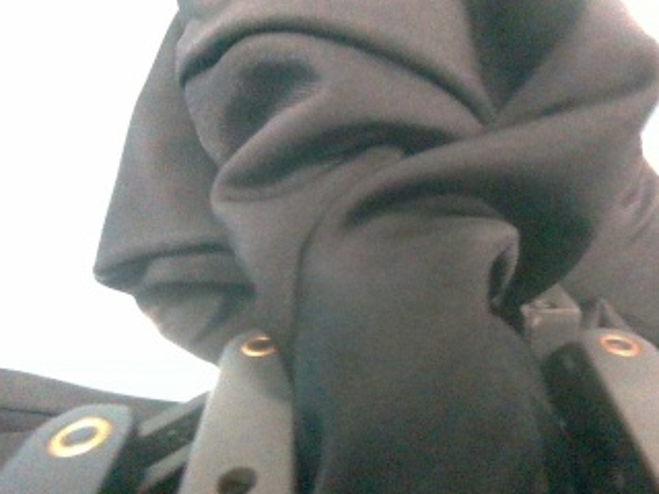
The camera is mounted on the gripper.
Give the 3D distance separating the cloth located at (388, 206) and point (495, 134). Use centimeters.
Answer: Best guess: 1.9 centimeters.
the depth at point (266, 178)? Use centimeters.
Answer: Point (266, 178) sits about 6.7 centimeters away.
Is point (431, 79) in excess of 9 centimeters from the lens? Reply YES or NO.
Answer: NO
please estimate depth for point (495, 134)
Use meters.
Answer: The camera is 0.062 meters from point (495, 134).
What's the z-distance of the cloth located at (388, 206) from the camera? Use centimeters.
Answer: I'd say 6.1 centimeters.
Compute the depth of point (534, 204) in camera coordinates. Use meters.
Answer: Close to 0.065 meters.
